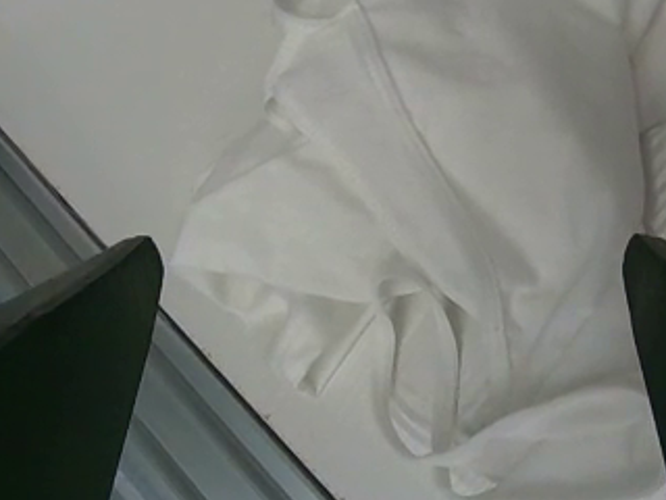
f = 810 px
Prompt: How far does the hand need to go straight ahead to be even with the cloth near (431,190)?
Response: 8.7 centimetres

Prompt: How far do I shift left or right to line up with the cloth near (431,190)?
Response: 1.3 centimetres to the right

